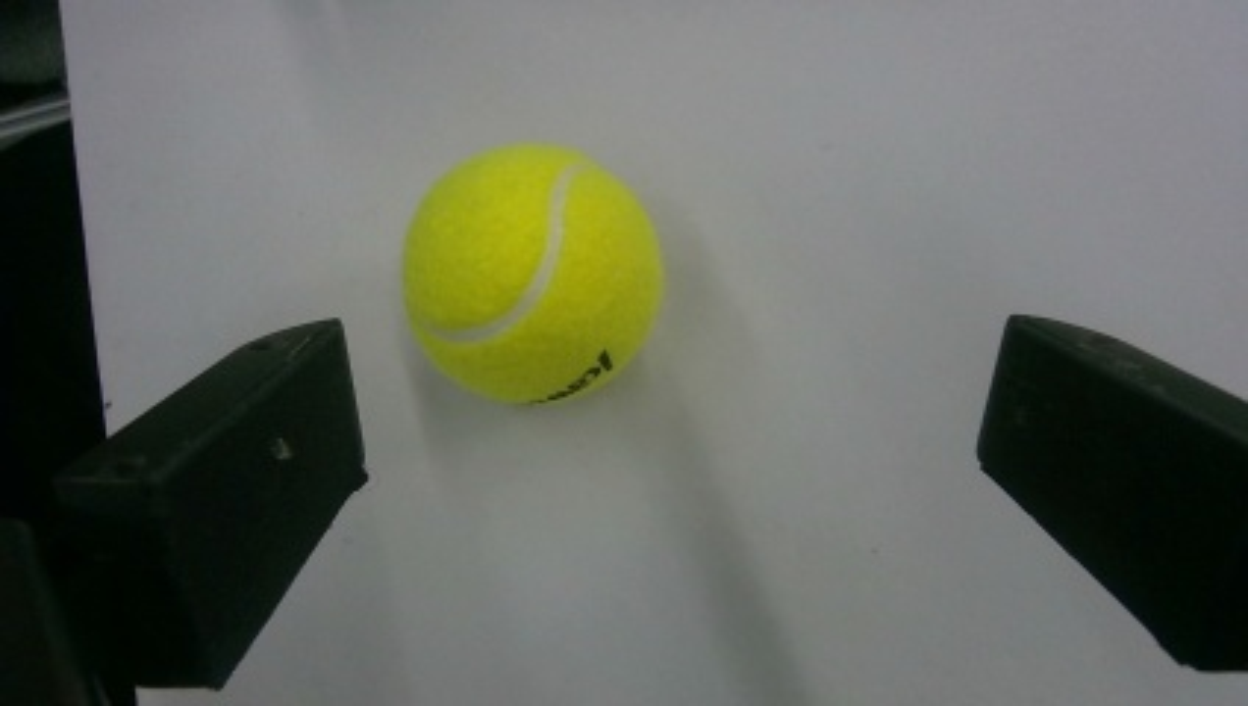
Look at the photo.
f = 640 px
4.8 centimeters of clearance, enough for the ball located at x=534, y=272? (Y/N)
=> N
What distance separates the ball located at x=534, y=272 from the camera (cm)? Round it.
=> around 14 centimeters
